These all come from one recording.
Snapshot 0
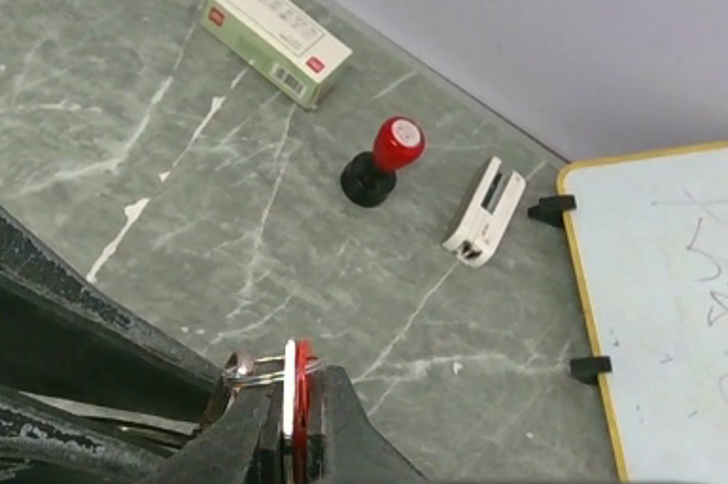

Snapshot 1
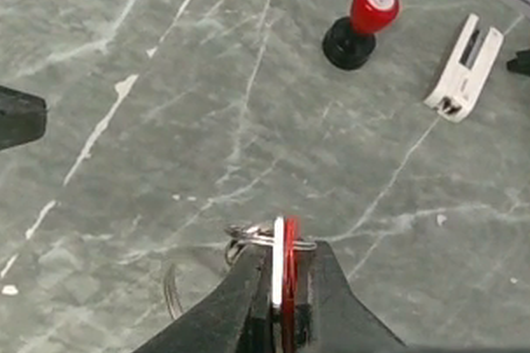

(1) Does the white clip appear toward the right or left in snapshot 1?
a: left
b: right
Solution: b
